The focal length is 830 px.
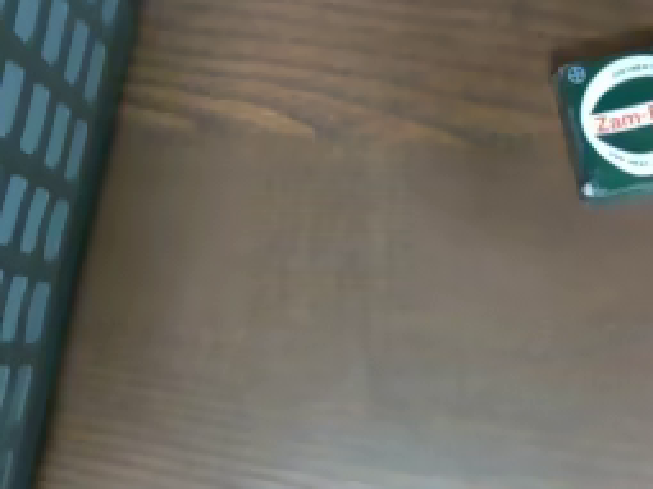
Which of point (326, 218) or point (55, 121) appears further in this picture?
point (326, 218)

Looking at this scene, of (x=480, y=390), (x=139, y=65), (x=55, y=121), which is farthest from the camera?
(x=139, y=65)

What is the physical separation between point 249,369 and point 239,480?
0.051 m

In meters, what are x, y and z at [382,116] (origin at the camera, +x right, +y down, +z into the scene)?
(0.028, -0.062, 0.408)

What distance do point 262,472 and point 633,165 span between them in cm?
22.0

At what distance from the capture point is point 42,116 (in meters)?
0.339

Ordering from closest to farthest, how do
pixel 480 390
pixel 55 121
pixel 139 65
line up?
pixel 55 121, pixel 480 390, pixel 139 65

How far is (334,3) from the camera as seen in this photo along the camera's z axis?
16.66 inches

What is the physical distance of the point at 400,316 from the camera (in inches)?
15.35

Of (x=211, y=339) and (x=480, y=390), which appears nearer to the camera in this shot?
(x=480, y=390)

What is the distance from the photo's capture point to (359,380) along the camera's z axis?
388 mm

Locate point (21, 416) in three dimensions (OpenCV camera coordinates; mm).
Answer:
(-130, 75, 371)

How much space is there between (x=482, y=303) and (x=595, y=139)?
9.0 centimetres

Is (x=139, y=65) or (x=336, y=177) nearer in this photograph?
(x=336, y=177)

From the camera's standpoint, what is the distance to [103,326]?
16.34 inches

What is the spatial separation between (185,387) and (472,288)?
14.4 cm

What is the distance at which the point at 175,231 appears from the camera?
41.7 cm

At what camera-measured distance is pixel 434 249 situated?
39.3cm

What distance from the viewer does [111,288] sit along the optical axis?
16.44 inches

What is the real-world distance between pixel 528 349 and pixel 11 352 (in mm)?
222

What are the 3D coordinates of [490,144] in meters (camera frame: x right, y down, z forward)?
(0.079, -0.048, 0.396)

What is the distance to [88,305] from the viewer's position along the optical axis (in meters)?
0.418

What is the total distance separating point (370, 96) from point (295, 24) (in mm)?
54
